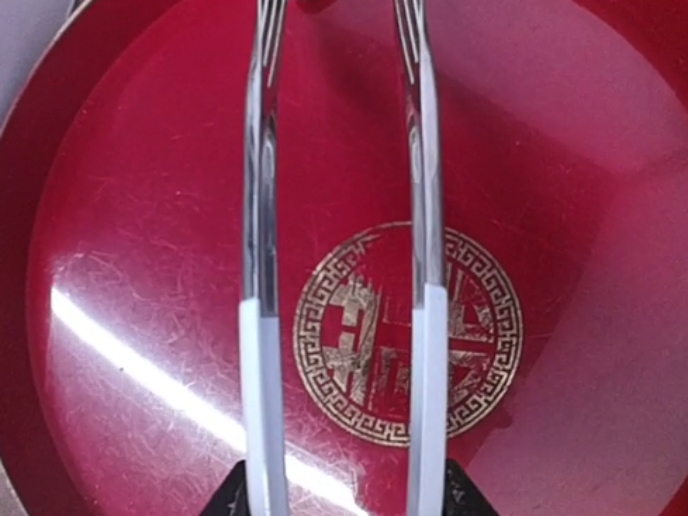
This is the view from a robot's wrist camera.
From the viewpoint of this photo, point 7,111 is 135 mm away.
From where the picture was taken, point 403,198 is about 141 mm away.
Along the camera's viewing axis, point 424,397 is 76 mm out.
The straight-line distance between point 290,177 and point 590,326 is 105 mm.
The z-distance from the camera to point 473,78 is 139 mm.
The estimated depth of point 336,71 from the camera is 142 mm.
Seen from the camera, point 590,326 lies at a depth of 137 mm.
